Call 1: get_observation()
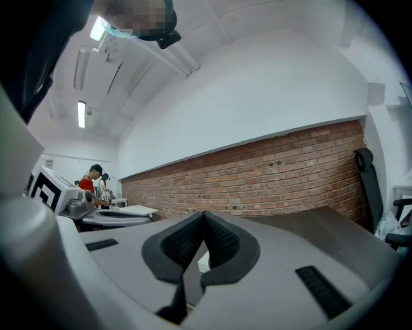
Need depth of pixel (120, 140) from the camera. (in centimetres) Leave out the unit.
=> 326.1
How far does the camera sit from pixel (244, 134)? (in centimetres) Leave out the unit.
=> 77.2
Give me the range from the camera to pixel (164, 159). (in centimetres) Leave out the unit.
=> 131.2
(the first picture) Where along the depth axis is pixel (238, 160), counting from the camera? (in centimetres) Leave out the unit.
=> 90.8
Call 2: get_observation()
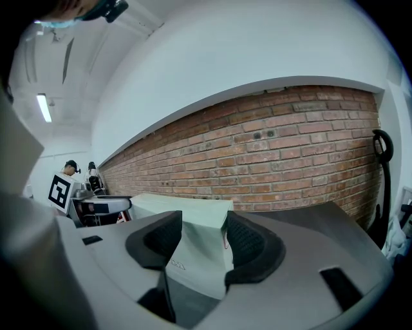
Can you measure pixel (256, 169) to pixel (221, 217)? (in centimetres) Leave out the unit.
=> 48.0
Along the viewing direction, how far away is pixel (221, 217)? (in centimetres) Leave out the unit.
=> 10.1
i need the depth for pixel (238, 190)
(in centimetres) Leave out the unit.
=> 55.4
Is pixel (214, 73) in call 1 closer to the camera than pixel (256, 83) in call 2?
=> no
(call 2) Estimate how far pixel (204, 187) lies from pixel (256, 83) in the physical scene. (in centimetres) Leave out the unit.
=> 65.6
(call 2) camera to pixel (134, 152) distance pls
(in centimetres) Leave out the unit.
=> 98.6
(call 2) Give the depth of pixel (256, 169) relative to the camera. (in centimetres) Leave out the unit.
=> 50.1
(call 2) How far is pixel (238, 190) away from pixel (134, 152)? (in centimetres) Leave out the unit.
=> 114.6
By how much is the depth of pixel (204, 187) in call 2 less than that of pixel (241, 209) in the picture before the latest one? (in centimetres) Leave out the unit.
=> 18.9
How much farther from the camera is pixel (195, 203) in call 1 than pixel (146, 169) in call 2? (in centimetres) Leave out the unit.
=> 20.4
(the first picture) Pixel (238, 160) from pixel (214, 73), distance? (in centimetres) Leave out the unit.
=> 116.4
